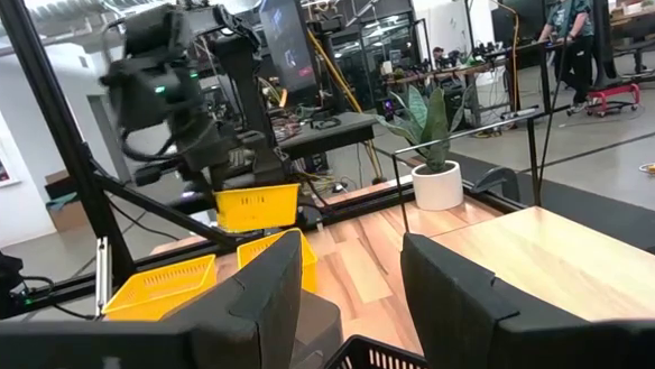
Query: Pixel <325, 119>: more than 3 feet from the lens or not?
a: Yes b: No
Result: a: Yes
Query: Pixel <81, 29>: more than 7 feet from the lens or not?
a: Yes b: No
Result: a: Yes
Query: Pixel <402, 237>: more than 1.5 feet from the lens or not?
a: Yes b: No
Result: a: Yes
